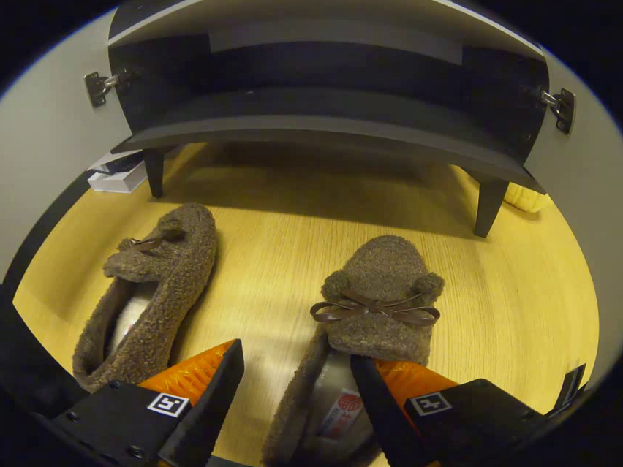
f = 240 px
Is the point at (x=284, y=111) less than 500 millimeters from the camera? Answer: Yes
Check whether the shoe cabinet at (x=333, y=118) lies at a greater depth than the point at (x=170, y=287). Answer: Yes
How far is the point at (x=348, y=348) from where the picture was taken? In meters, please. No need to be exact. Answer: Somewhere near 0.11 meters.
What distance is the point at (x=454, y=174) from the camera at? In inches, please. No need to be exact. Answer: Depth: 15 inches.
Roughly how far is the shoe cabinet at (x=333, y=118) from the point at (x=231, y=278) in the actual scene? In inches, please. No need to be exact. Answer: I get 8 inches.
